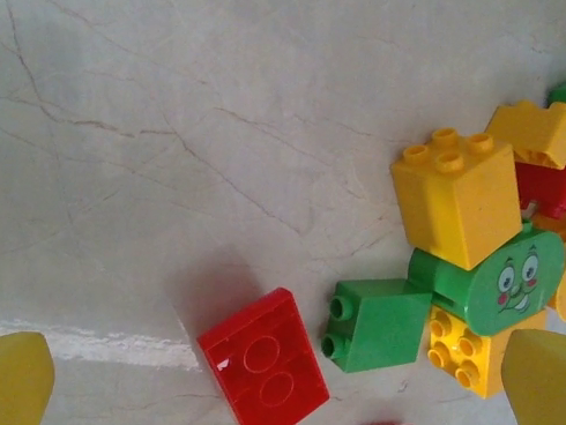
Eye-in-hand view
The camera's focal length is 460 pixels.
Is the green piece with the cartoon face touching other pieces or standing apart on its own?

It is touching other pieces, clustered together with them.

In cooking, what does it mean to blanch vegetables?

It means to boil them briefly and then cool them quickly in iced water.

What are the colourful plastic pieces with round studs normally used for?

Building things in play

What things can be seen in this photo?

Red, green and yellow toy bricks, one with a smiling face, lie on a grey marbled surface, with two yellow gripper fingertips at the bottom corners.

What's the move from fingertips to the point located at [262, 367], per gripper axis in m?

Left: 0.004 m, then down: 0.043 m, then forward: 0.035 m.

